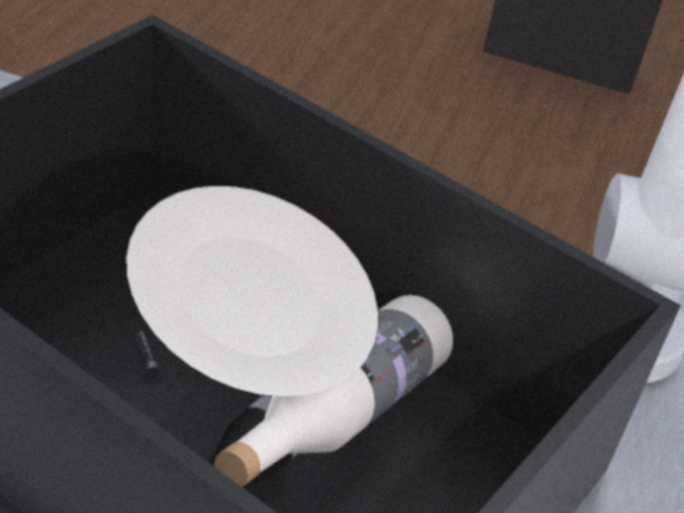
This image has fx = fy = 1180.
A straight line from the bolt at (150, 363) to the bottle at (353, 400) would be 25.6 centimeters long.
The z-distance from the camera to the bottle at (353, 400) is 95.5 centimeters.
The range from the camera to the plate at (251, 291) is 99.4 centimeters.
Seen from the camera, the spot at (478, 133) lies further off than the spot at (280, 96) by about 151.9 centimeters.
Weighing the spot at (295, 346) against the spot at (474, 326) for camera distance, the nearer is the spot at (295, 346).
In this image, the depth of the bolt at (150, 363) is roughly 112.4 centimeters.
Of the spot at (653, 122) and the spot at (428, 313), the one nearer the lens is the spot at (428, 313).
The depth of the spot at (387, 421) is 112.9 centimeters.
